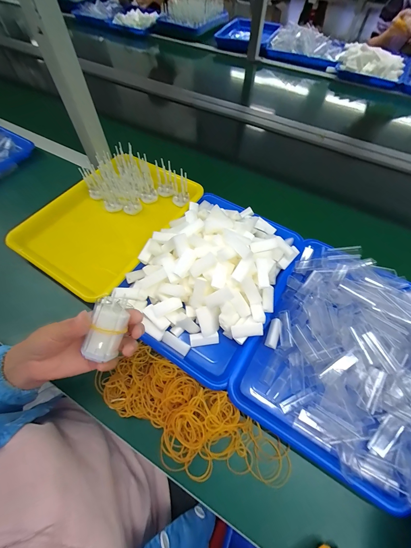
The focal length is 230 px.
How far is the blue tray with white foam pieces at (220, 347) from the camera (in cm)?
39.7
